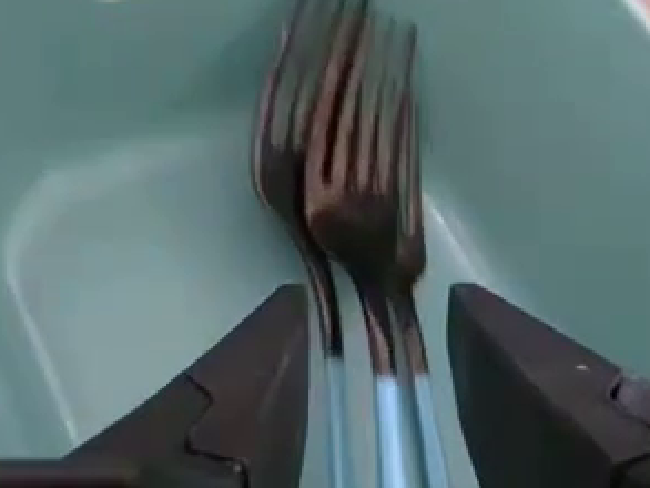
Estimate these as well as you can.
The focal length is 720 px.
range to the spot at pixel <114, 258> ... 6.9 inches.
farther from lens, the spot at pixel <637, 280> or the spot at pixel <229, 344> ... The spot at pixel <637, 280>.
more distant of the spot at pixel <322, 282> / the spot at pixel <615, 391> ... The spot at pixel <322, 282>.
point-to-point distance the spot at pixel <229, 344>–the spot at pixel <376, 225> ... 3.8 inches.
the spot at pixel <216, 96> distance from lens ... 7.5 inches.
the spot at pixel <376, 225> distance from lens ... 6.8 inches.
